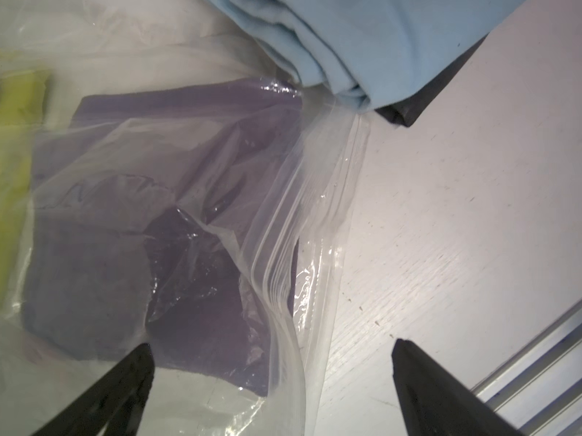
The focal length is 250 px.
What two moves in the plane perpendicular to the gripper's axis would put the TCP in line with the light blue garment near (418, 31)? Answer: 9.4 cm right, 11.7 cm up
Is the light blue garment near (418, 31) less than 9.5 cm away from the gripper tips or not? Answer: nope
